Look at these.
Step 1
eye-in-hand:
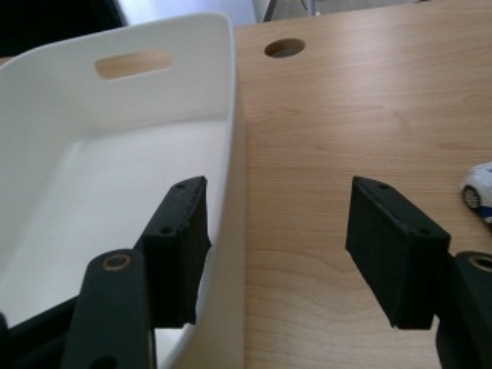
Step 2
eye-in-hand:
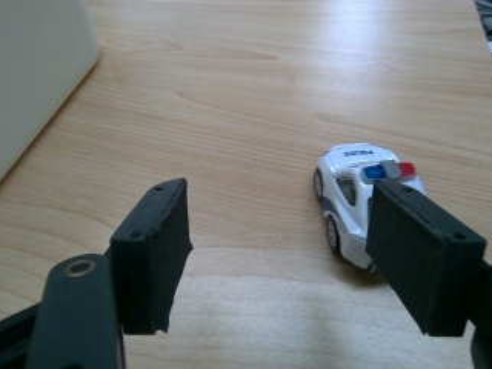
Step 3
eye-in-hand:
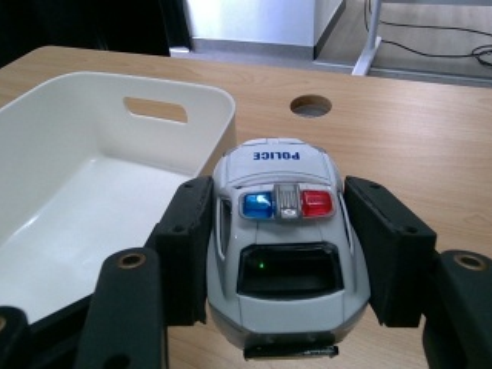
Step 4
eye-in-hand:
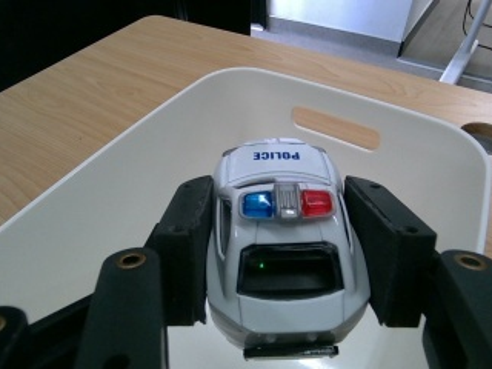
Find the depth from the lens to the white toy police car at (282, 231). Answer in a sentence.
That's 8.5 centimetres.
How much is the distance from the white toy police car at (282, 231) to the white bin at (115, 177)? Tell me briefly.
Looks like 16.6 centimetres.
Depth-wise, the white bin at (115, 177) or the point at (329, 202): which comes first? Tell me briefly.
The point at (329, 202), it seems.
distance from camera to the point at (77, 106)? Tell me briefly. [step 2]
Depth: 21.4 centimetres.
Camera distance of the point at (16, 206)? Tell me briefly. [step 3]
Roughly 30.3 centimetres.
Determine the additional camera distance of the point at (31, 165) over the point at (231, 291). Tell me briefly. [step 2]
4.4 centimetres farther.
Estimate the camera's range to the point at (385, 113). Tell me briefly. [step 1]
Estimated at 28.3 centimetres.
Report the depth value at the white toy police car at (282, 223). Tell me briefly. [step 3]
Looks like 8.4 centimetres.
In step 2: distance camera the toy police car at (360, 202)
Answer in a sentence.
Its depth is about 13.0 centimetres.
